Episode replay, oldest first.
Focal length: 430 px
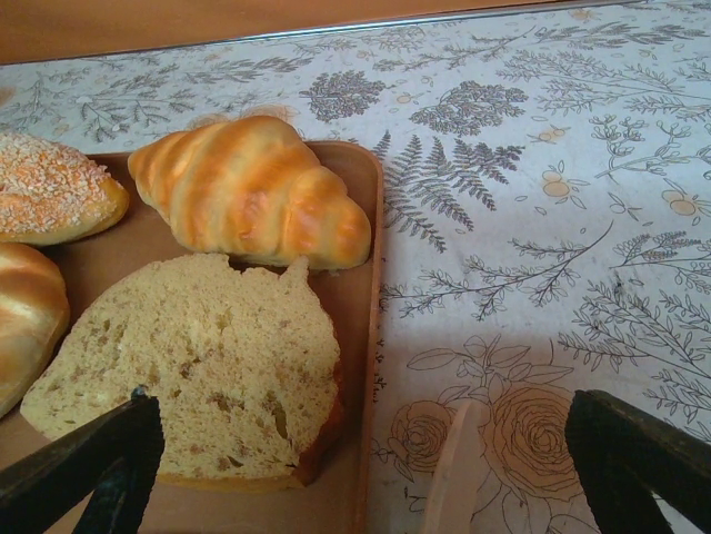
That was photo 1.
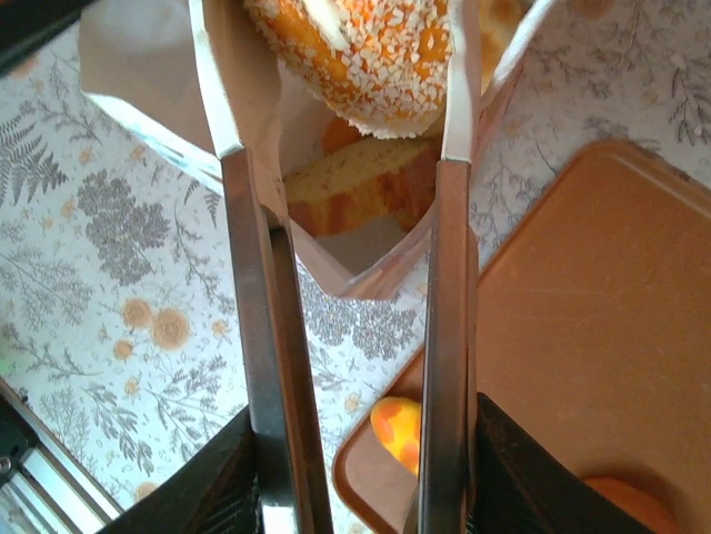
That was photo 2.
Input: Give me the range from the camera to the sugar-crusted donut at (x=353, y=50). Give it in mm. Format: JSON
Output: {"value_mm": 107}
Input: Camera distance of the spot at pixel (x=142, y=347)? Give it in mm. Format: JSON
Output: {"value_mm": 423}
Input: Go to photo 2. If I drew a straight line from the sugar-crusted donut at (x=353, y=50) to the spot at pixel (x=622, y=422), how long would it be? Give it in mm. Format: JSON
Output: {"value_mm": 358}
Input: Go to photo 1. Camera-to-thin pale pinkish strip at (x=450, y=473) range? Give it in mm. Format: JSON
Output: {"value_mm": 149}
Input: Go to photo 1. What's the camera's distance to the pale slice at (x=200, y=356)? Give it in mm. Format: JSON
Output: {"value_mm": 161}
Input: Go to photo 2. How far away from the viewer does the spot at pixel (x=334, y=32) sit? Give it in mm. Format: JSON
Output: {"value_mm": 105}
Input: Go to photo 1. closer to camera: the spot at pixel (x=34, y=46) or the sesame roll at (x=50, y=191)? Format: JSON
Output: {"value": "sesame roll at (x=50, y=191)"}
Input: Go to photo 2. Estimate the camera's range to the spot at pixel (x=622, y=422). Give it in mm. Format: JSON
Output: {"value_mm": 339}
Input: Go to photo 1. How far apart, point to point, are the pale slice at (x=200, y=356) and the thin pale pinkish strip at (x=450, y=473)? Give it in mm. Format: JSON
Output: {"value_mm": 99}
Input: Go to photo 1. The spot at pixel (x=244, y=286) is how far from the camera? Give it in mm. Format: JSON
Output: {"value_mm": 175}
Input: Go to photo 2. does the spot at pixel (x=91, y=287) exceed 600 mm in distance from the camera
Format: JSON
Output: {"value": false}
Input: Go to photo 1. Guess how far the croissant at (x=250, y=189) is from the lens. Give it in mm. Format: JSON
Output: {"value_mm": 186}
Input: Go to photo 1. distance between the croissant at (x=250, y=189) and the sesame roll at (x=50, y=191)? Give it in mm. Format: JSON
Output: {"value_mm": 108}
